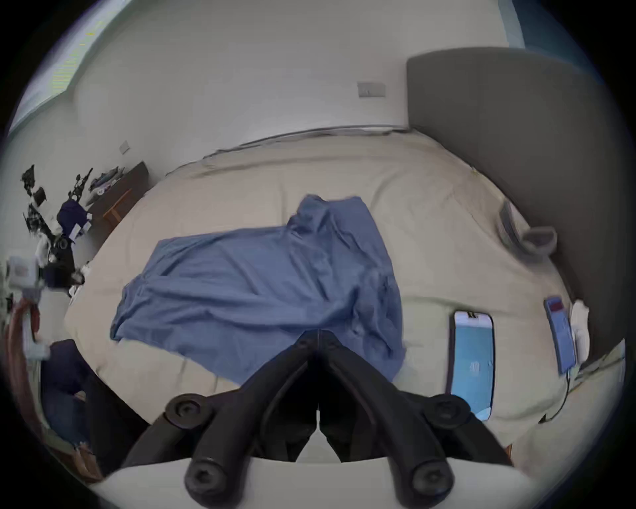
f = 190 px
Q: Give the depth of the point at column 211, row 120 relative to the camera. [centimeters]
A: About 100.5 cm.
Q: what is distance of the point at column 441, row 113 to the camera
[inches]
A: Around 24.0 in.
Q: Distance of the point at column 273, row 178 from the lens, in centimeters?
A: Estimated at 62.0 cm.
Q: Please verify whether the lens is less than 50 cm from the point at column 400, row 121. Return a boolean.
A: false
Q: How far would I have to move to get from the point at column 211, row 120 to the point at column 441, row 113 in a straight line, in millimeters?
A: Looks like 1462 mm.
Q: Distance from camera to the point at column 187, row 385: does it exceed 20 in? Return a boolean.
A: false
